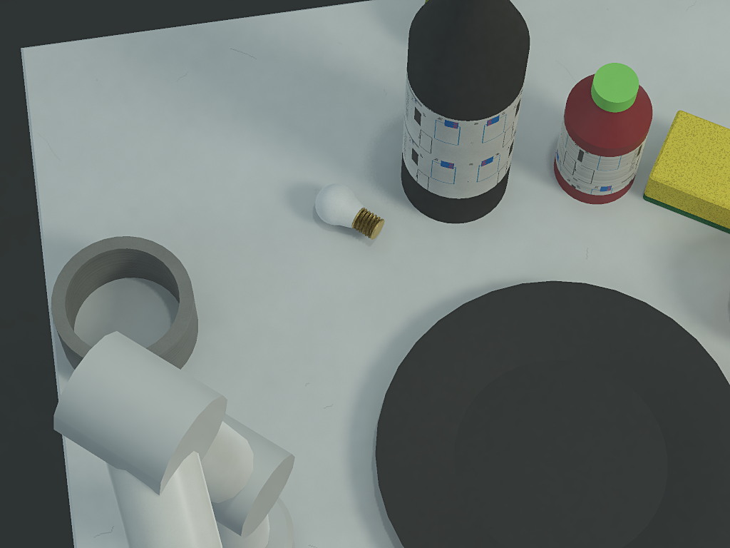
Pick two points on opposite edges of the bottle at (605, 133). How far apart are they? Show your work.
Real size ≈ 5.6 cm
Edges: (562, 121), (643, 144)
Size in the image = √((643 − 562)² + (144 − 121)²) = 84 px
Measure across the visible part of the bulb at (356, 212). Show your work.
Real size ≈ 5.0 cm
Edges: (316, 197), (384, 222)
Size in the image = √((384 − 316)² + (222 − 197)²) = 72 px
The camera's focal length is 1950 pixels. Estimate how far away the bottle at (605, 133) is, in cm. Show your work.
Distance from the camera = focal length × real size / size in the image = 1950 × 5.6 / 84 = 130.0 cm
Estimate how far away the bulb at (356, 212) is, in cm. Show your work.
Distance from the camera = focal length × real size / size in the image = 1950 × 5.0 / 72 = 135.4 cm
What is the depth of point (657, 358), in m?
1.319
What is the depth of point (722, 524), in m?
1.267
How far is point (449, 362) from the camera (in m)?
1.316
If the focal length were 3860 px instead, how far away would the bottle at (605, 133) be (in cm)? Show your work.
Distance from the camera = focal length × real size / size in the image = 3860 × 5.6 / 84 = 257.3 cm
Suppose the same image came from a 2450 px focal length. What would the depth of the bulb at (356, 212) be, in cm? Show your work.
Distance from the camera = focal length × real size / size in the image = 2450 × 5.0 / 72 = 170.1 cm
